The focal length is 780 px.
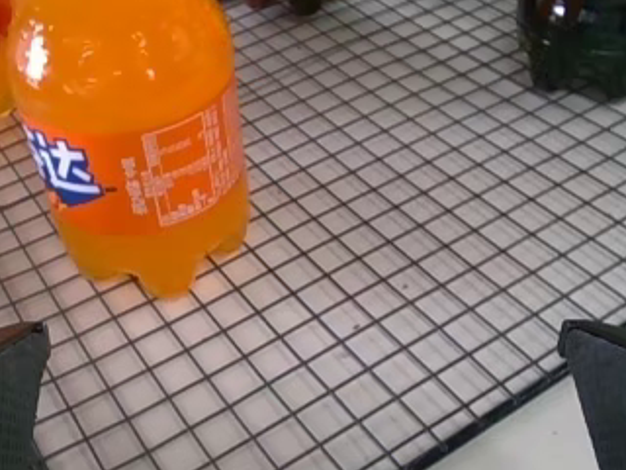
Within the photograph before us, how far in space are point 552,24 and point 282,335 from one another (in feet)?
0.518

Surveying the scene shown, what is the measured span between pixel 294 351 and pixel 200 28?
9.3cm

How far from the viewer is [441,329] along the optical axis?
229 mm

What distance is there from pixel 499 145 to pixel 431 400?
117 mm

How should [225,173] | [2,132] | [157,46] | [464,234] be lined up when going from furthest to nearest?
[2,132], [464,234], [225,173], [157,46]

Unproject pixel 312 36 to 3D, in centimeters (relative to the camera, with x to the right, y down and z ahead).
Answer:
(-0.1, -9.0, 35.6)

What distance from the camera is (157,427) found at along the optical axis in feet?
0.682

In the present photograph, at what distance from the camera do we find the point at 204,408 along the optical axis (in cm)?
21.2

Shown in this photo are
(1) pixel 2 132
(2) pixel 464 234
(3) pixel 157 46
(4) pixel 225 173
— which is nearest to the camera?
(3) pixel 157 46

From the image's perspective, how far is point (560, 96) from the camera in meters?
0.313

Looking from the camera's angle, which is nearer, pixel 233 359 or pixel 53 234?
pixel 233 359

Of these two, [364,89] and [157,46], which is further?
[364,89]

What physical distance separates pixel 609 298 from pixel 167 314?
0.432 ft

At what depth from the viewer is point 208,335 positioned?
0.231m

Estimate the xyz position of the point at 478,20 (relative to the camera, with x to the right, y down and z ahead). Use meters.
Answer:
(0.073, -0.096, 0.360)

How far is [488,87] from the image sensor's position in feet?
1.050

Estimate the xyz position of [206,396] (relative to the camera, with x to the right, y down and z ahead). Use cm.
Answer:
(-3.0, 4.6, 21.5)

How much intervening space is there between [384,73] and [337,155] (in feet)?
0.192

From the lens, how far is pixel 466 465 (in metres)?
0.195

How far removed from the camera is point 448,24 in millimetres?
359

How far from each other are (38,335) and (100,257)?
0.438 ft

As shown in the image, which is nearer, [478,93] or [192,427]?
[192,427]

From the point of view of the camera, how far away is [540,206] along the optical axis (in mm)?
266
